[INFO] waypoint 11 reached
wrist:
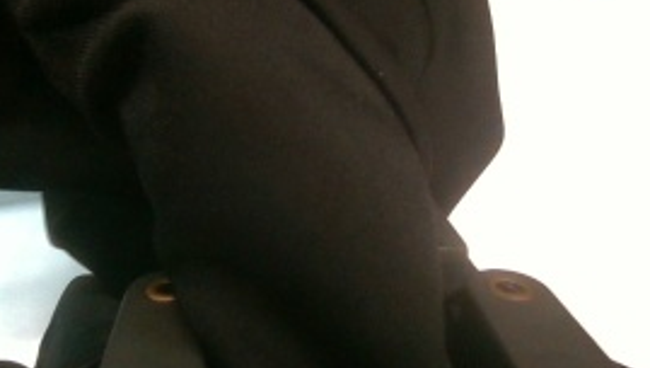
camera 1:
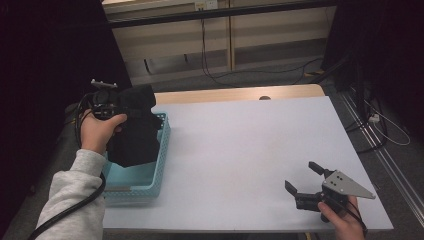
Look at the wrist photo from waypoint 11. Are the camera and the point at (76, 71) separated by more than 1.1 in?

Yes

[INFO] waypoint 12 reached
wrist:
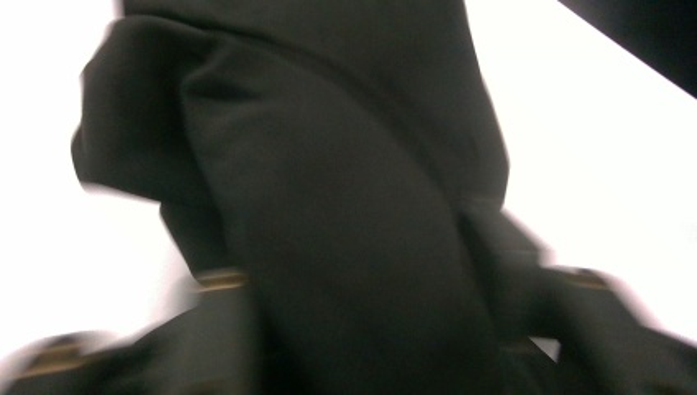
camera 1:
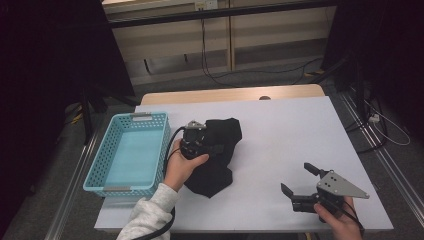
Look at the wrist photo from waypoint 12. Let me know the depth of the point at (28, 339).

From the lens, the point at (28, 339) is about 5.4 in away.

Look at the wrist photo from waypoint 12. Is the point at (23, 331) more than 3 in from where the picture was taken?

Yes

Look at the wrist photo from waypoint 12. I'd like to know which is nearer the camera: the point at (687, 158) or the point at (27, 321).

The point at (687, 158) and the point at (27, 321) differ in depth, and the closer of them is the point at (27, 321).

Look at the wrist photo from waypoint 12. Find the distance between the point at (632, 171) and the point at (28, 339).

Taking depth into account, the point at (632, 171) and the point at (28, 339) are 15.5 in apart.

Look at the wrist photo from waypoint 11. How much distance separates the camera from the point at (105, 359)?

Measured from the camera, the point at (105, 359) is 2.4 in away.

